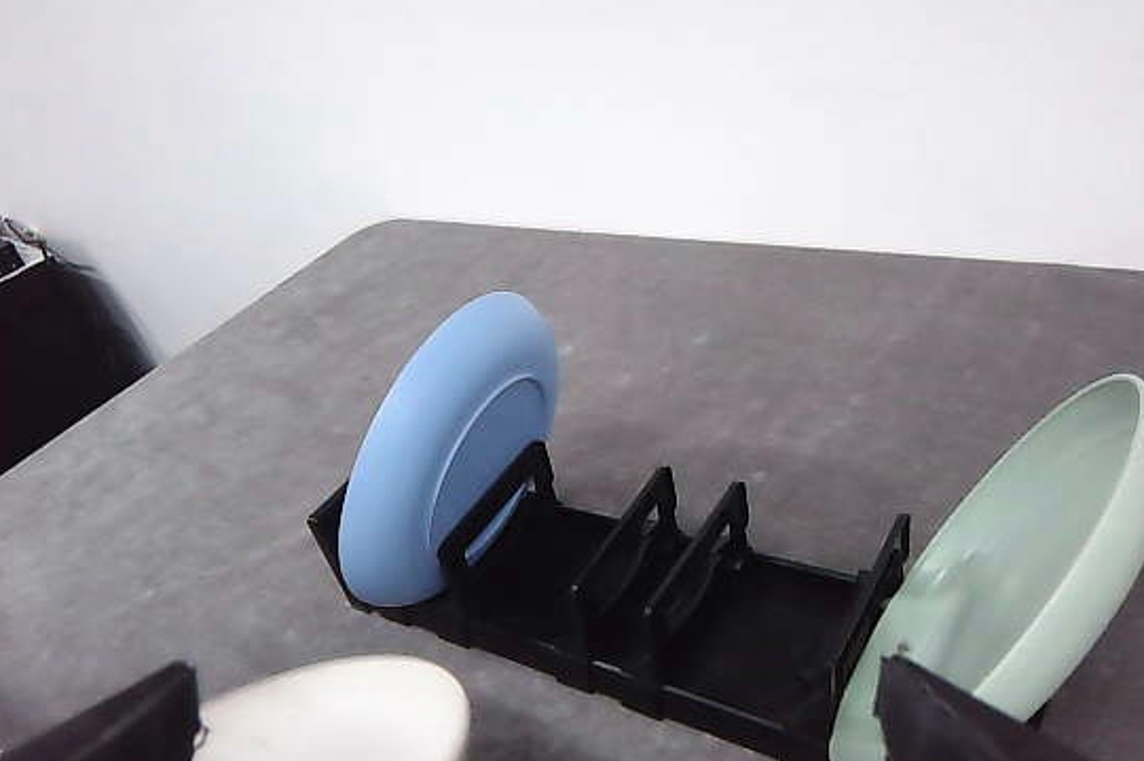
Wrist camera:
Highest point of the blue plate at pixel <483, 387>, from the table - 18.6cm
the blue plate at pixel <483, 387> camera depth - 50.4cm
